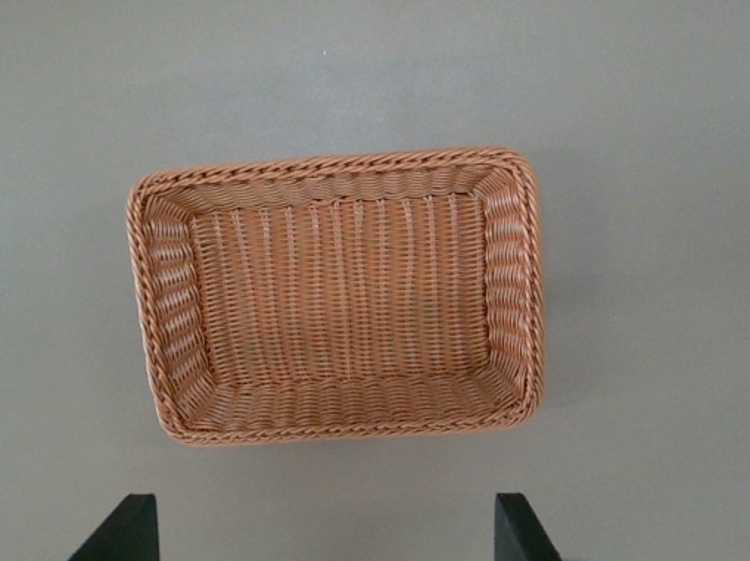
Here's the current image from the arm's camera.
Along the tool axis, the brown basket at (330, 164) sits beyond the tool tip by 0.320 meters.
